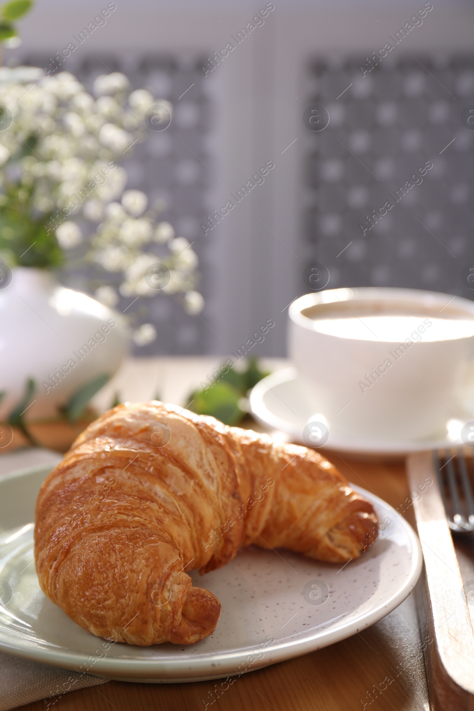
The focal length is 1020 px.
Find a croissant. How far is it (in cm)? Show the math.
Pixel: (180, 517)
Edge pixels: (35, 546), (347, 486)
Apparent span = √((347 − 35)² + (546 − 486)²) = 318 px
Real span ≈ 12.8 cm
Distance = focal length × real span ÷ apparent span = 1020 × 12.8 ÷ 318 = 41.1 cm
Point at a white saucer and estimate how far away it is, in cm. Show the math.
Pixel: (299, 410)
Edge pixels: (250, 395), (461, 444)
Apparent span = √((461 − 250)² + (444 − 395)²) = 217 px
Real span ≈ 12.2 cm
Distance = focal length × real span ÷ apparent span = 1020 × 12.2 ÷ 217 = 57.3 cm
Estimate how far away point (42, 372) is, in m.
0.571
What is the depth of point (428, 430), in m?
0.551
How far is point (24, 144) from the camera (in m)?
0.589
